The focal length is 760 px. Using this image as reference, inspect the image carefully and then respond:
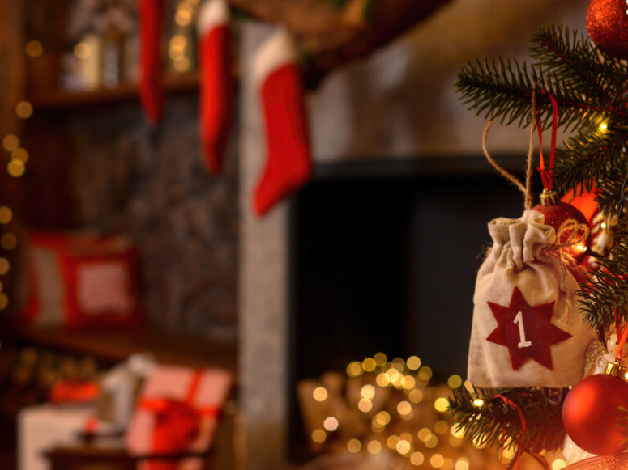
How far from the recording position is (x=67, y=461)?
2.13 meters

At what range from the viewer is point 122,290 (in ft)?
11.9

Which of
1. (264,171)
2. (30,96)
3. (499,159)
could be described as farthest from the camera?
(30,96)

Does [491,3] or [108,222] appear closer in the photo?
[491,3]

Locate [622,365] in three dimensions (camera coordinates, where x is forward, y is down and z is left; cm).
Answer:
(59, 10, -24)

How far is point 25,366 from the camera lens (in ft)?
13.0

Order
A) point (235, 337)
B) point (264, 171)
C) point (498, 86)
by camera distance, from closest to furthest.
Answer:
point (498, 86)
point (264, 171)
point (235, 337)

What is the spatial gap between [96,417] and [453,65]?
158 cm

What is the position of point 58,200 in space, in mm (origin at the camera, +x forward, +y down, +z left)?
(4152, -190, 1392)

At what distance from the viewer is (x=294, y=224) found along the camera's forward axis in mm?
2302

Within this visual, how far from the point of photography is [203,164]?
3487mm

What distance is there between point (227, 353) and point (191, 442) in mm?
821

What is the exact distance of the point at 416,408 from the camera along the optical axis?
2.19 meters

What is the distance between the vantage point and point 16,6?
4028 mm

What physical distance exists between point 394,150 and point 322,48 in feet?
1.10

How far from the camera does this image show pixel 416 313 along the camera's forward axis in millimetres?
2410

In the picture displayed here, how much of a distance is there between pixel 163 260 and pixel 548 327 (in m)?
3.19

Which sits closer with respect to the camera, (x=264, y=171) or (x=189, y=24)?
(x=264, y=171)

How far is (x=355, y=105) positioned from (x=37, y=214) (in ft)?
8.20

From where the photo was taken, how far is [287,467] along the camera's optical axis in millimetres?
2326

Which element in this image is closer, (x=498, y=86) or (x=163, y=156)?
(x=498, y=86)

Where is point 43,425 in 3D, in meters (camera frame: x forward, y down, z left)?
(2.54, 0.63, 0.90)

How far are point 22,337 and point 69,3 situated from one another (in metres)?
1.82
